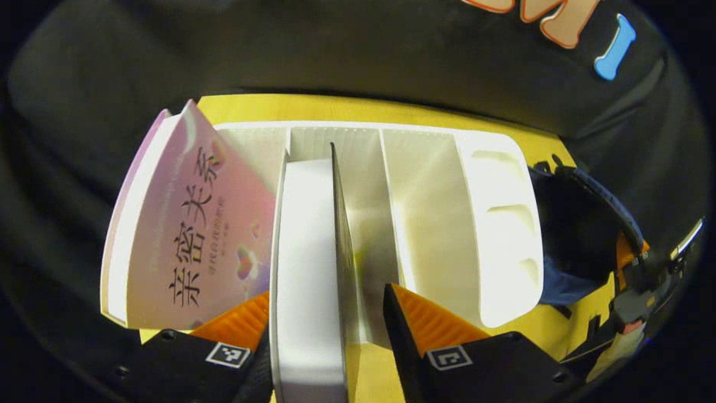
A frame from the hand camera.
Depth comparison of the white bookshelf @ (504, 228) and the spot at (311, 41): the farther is the spot at (311, 41).
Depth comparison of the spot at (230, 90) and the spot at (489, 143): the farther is the spot at (230, 90).
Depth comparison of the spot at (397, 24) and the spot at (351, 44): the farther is the spot at (351, 44).
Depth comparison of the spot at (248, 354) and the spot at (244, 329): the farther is the spot at (244, 329).
